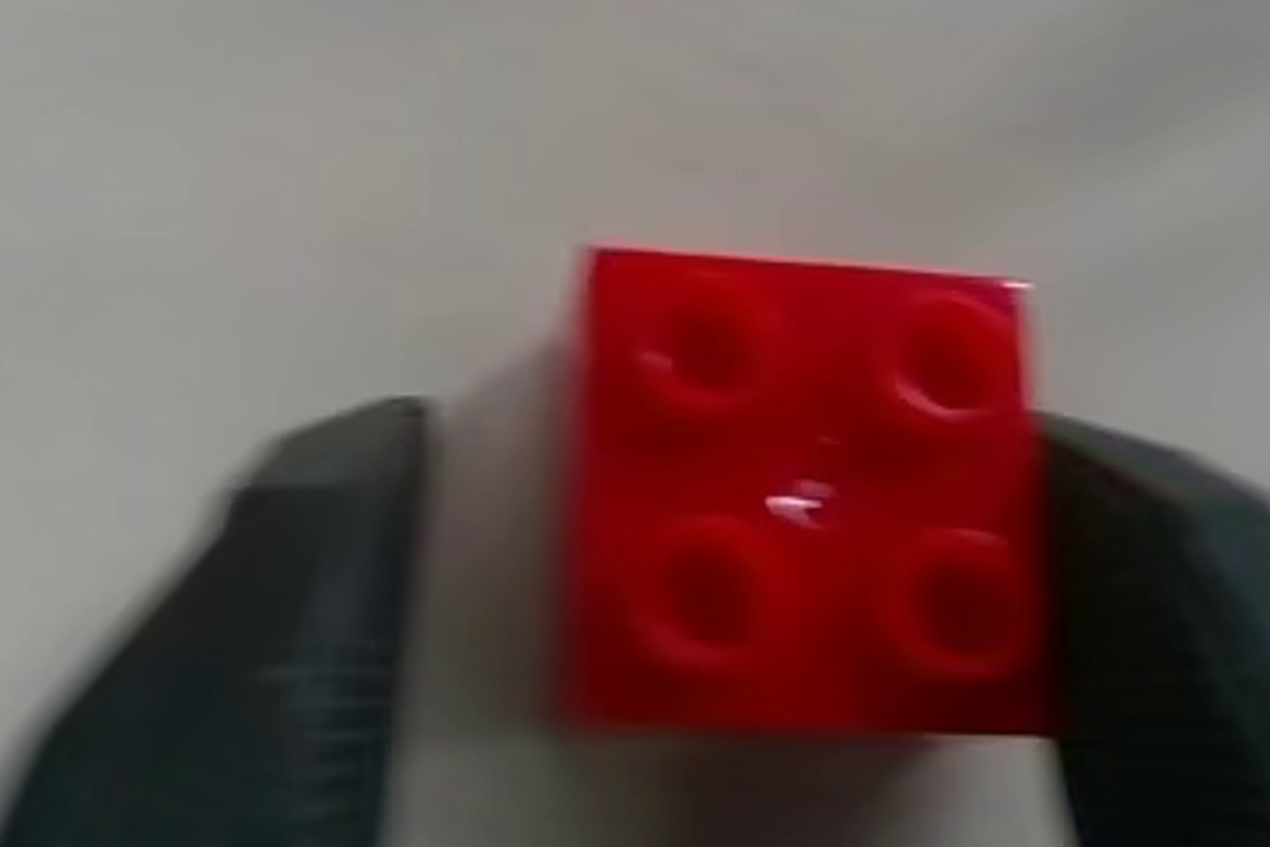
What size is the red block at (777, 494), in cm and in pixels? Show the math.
True size ≈ 3.2 cm
Endpoints: (566, 488), (1042, 502)
Size in the image = sqrt((1042 - 566)^2 + (502 - 488)^2) = 476 px
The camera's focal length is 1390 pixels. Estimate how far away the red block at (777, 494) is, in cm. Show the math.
Depth = focal length * true size / size in the image = 1390 * 3.2 / 476 = 9.3 cm
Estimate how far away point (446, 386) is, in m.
0.106
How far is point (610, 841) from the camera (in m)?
0.099
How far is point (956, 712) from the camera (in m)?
0.089
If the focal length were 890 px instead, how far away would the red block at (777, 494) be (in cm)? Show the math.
Depth = focal length * true size / size in the image = 890 * 3.2 / 476 = 6.0 cm
